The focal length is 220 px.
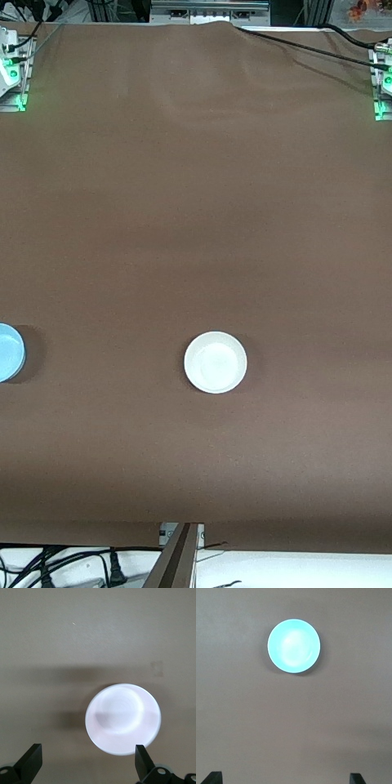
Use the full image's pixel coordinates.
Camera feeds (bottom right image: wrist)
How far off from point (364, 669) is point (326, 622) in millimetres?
148

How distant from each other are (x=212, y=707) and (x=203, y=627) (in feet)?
0.660

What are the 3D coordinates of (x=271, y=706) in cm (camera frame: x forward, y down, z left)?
(55.7, 5.2, 5.7)

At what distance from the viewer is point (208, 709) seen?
56.6cm

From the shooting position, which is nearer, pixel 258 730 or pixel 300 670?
pixel 300 670

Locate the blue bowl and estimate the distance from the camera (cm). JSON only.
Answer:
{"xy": [293, 645], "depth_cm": 53.7}

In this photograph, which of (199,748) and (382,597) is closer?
(382,597)

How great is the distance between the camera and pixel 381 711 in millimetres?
545

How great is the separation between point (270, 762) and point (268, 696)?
6.99 inches

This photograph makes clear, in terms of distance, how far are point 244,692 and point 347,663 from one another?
270 mm

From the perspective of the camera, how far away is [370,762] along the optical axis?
556 millimetres

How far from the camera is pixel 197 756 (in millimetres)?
578

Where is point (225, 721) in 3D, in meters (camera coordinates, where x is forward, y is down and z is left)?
(0.566, 0.092, 0.177)

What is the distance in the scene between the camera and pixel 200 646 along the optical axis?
1.821 ft

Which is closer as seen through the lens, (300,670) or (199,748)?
(300,670)

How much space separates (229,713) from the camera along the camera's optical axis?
0.564 metres

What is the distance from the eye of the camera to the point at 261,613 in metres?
0.543

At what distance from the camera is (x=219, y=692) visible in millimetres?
561
